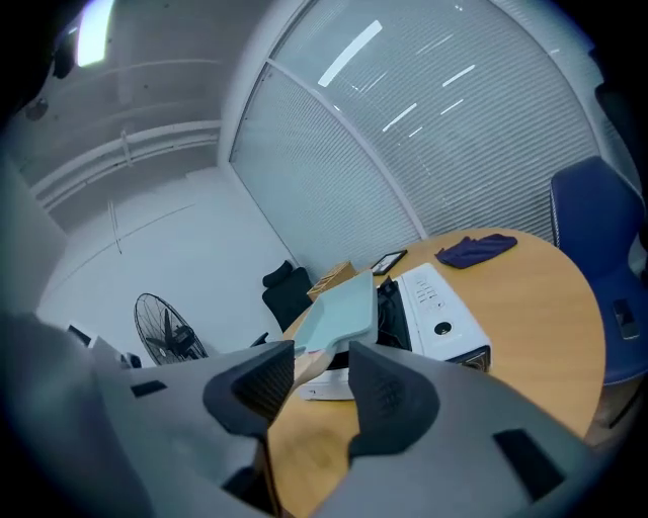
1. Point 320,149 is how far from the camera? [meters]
0.750 meters.
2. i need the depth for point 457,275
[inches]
12.0 inches.
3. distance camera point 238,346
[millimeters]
1105 millimeters.
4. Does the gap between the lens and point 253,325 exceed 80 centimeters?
Yes.
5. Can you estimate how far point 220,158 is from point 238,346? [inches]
76.9 inches.
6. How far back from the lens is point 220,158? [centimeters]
132.8 centimeters.
